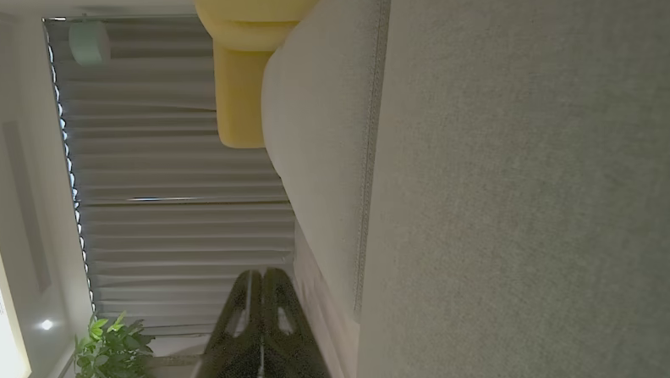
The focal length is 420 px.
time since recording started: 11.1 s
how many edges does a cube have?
12 edges
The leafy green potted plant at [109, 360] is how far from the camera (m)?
2.99 meters
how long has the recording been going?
11.1 s
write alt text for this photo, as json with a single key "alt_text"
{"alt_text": "sideways view from a gripper camera beside grey upholstered furniture, with a yellow padded object, closed curtains and a leafy green plant"}
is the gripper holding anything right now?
no, it looks empty
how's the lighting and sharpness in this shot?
it's fairly dim and a bit soft, with a bright patch at the lower left edge.
